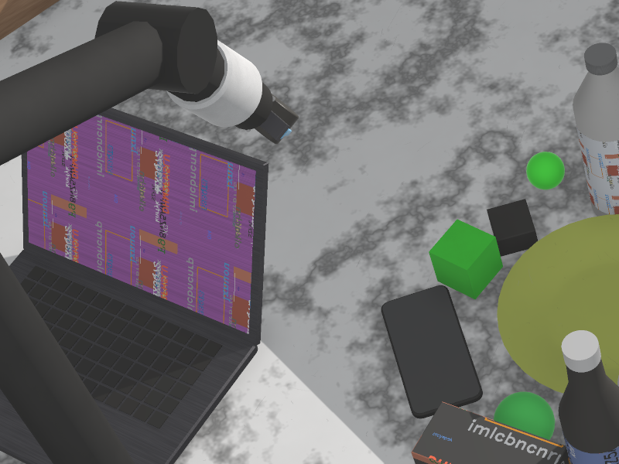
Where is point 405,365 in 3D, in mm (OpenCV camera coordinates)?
(94, 131, 1736)

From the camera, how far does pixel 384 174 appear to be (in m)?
1.917

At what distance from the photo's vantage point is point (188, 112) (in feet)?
6.737

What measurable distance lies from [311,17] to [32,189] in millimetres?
414

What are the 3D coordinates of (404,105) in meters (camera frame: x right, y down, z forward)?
(0.106, -0.142, 1.976)

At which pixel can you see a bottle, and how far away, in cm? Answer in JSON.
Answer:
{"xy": [589, 403], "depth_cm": 146.1}

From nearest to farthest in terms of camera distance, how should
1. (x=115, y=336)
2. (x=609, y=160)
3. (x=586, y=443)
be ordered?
(x=586, y=443) < (x=609, y=160) < (x=115, y=336)

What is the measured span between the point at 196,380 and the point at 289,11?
21.45 inches

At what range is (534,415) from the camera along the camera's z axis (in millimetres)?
1610

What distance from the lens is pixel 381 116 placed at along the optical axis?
1974mm

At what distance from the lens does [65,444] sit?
128.9 centimetres

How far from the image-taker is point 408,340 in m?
1.755

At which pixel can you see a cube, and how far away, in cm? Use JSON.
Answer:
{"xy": [466, 259], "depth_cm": 175.1}

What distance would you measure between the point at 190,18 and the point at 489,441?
48.8 cm

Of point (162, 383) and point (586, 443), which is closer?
point (586, 443)

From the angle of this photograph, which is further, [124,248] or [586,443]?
[124,248]

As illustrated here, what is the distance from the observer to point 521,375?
1706 mm

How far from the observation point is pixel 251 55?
2090 mm

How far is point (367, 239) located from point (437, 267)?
110mm
